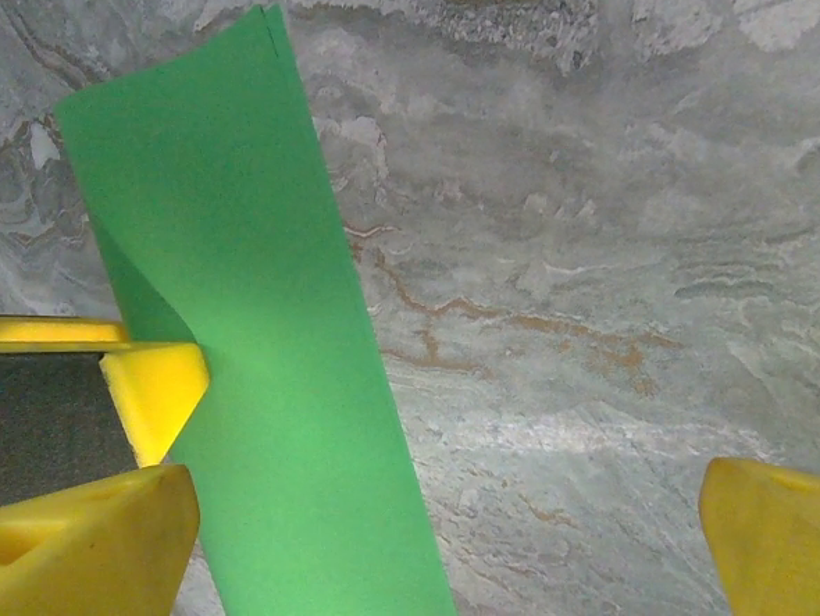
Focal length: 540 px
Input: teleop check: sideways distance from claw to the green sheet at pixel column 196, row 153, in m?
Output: left by 0.081m
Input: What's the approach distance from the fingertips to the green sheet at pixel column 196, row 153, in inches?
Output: 4.2in
